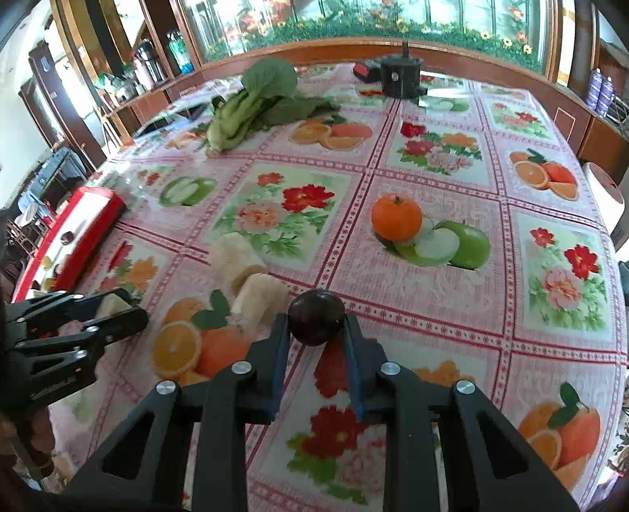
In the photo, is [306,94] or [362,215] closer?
[362,215]

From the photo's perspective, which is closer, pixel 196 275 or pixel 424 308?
pixel 424 308

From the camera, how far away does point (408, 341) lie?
0.410ft

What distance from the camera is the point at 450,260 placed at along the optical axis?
146 mm

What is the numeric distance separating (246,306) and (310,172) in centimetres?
13.8

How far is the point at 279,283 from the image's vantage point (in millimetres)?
138

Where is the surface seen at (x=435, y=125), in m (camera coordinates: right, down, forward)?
(0.139, -0.150, 0.237)

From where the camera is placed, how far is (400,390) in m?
0.06

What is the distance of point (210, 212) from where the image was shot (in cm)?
20.8

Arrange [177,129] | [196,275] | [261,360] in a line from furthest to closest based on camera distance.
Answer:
[177,129]
[196,275]
[261,360]

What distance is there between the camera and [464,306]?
127 mm

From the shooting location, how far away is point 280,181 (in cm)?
21.5

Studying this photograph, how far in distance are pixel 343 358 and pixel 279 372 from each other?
0.177 feet

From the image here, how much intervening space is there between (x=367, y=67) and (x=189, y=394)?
1.477ft

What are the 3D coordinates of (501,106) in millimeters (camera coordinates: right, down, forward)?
(273, -219, 240)

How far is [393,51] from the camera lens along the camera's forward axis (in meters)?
0.74

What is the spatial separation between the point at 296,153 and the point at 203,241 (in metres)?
0.12

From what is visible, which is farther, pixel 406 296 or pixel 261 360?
pixel 406 296

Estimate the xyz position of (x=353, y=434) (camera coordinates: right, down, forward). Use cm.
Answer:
(2.0, 9.0, 10.3)

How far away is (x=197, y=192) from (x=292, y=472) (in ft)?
0.82

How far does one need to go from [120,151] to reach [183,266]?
44.2 cm

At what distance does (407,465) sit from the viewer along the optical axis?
0.04 meters

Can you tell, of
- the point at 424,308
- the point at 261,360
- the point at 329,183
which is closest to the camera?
the point at 261,360
